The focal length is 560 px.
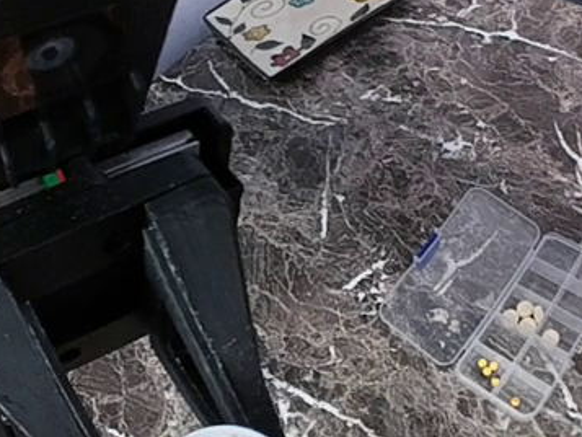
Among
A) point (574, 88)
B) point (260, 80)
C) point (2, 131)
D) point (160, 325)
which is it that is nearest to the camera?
point (2, 131)

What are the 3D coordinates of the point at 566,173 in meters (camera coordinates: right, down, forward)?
(0.228, -0.034, 0.425)

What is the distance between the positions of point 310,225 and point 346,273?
2.36 inches

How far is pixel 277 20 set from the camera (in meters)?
0.666

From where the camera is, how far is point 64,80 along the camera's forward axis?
0.233ft

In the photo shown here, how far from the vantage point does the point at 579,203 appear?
0.406m

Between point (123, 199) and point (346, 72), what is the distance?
1.631 ft

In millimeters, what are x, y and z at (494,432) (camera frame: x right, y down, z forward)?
(136, 140, 336)

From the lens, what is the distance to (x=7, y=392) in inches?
3.77

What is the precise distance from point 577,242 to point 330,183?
22.2cm

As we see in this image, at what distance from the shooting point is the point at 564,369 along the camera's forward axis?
13.32 inches

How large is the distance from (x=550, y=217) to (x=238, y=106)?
1.162 ft

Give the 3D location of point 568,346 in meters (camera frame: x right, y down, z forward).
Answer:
(0.191, 0.088, 0.346)

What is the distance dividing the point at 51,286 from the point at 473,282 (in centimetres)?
34.0

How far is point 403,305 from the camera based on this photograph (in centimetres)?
41.0

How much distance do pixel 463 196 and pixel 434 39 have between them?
209 mm

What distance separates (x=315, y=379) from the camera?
1.314ft

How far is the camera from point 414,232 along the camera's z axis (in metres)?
0.445

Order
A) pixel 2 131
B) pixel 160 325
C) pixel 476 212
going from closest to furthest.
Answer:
pixel 2 131 < pixel 160 325 < pixel 476 212

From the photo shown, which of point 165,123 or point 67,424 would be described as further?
point 165,123

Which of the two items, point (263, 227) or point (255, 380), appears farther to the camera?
point (263, 227)

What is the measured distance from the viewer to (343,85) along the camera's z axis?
57.2 cm

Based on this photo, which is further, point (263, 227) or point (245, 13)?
point (245, 13)
